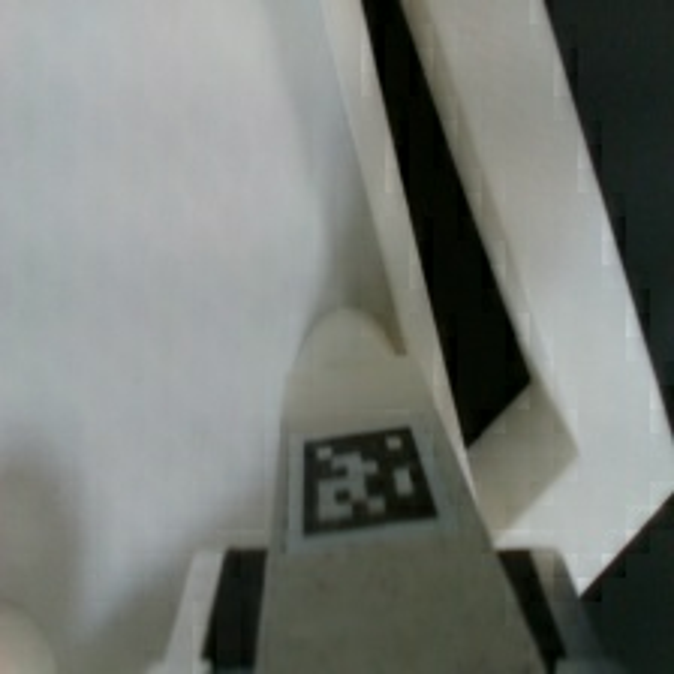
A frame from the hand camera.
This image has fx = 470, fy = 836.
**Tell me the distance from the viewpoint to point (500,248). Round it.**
0.11 metres

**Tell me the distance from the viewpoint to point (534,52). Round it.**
0.10 metres

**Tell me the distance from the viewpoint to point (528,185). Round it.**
0.10 metres

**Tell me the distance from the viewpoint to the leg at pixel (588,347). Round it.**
0.11 metres

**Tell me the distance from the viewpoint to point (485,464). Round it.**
0.12 metres

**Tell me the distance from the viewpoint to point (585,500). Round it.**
0.12 metres

